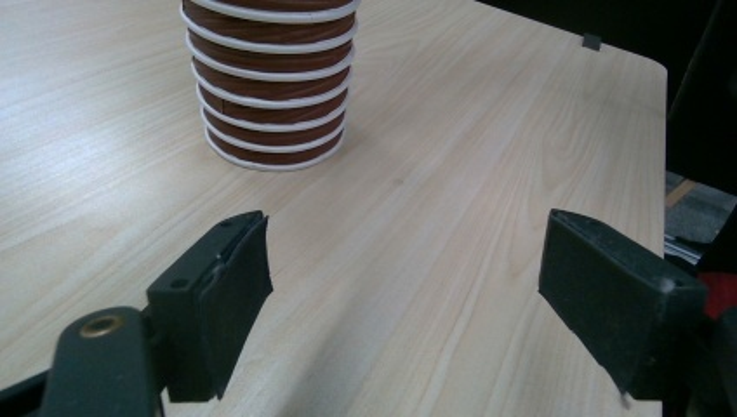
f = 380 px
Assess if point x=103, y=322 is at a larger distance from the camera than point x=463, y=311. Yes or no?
no
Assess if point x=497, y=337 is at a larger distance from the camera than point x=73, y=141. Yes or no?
no
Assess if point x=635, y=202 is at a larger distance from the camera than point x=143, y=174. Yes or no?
yes
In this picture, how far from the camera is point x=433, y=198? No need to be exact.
22 cm
